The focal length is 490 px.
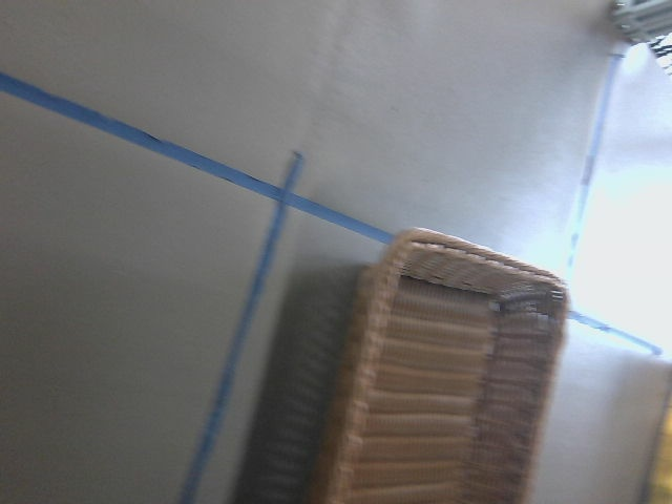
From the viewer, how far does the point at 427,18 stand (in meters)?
0.45

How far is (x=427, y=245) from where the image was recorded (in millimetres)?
368

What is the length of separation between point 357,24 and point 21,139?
0.27 m

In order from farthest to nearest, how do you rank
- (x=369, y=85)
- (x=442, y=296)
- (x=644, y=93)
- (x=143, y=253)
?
(x=644, y=93) → (x=442, y=296) → (x=369, y=85) → (x=143, y=253)

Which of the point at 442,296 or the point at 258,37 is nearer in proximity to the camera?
the point at 258,37

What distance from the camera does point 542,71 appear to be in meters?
0.55

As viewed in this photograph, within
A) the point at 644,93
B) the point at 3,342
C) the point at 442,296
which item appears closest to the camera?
the point at 3,342

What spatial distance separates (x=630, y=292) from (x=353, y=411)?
55.1 centimetres

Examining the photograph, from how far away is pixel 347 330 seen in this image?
0.41m

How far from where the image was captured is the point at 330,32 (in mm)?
388

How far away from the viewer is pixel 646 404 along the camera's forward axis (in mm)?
751

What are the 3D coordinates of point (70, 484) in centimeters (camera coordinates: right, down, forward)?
(-16.3, 14.1, 29.9)

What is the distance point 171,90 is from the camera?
0.32 meters

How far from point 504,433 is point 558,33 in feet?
1.47

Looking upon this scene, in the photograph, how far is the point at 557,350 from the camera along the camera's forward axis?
47.6 centimetres

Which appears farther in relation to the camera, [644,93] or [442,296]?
[644,93]

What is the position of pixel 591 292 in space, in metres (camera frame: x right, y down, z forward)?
(0.332, 0.049, 0.636)

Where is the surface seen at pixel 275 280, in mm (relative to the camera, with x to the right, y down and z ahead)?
(-46, 20, 368)

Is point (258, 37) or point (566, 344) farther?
point (566, 344)

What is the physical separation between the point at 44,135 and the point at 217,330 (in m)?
0.16

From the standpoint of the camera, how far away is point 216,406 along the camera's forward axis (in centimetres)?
34.7

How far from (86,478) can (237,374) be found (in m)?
0.11

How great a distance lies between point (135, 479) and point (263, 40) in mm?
316
